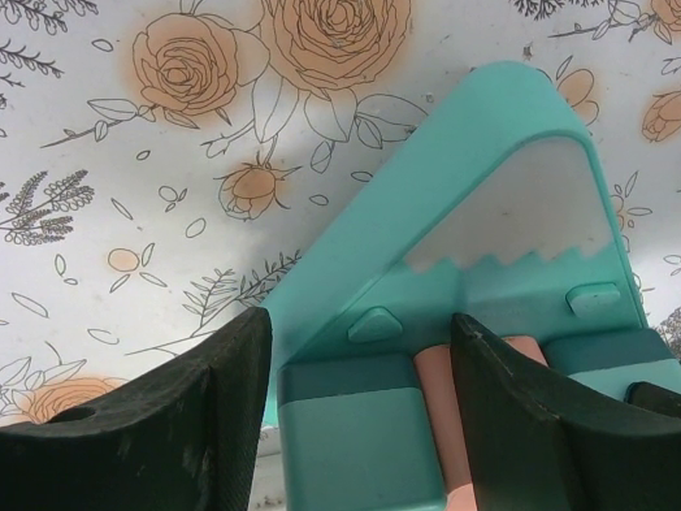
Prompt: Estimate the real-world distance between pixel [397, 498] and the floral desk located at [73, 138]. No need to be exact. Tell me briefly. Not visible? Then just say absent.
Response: Best guess: 127 millimeters.

